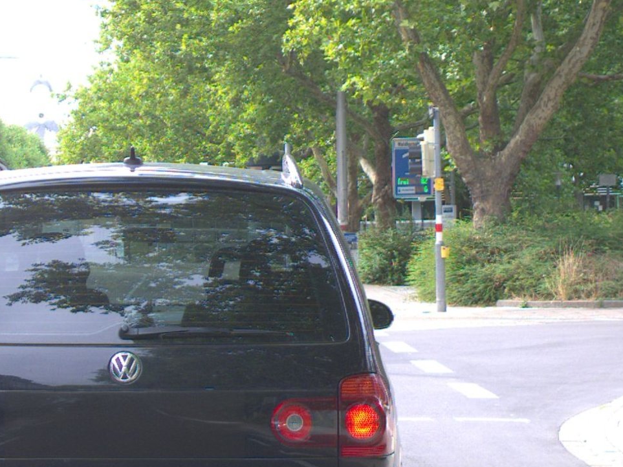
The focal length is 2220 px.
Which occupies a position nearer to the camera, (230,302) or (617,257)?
(230,302)

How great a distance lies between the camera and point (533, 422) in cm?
1694

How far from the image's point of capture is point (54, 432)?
6413 mm

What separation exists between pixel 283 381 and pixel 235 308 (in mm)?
256

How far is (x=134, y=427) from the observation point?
650 cm

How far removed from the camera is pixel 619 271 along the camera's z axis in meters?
37.8

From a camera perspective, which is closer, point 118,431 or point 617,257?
point 118,431

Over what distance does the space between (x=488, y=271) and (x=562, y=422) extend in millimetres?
22543

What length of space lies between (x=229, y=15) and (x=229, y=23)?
6043 mm

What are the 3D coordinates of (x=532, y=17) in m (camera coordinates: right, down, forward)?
(4.29, -4.18, 43.48)

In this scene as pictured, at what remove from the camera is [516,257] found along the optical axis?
39.7 m

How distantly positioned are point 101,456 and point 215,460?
1.11ft

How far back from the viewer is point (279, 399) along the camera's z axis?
6.50 meters

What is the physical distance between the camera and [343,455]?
651 centimetres

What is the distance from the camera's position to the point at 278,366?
255 inches

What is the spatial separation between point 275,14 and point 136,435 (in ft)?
191

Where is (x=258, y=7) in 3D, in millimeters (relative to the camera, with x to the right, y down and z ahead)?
(-1294, -5464, 53922)

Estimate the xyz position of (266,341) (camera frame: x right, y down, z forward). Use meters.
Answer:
(-0.13, 0.31, 6.54)

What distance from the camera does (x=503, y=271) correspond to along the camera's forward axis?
1544 inches

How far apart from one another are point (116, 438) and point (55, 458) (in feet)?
0.68
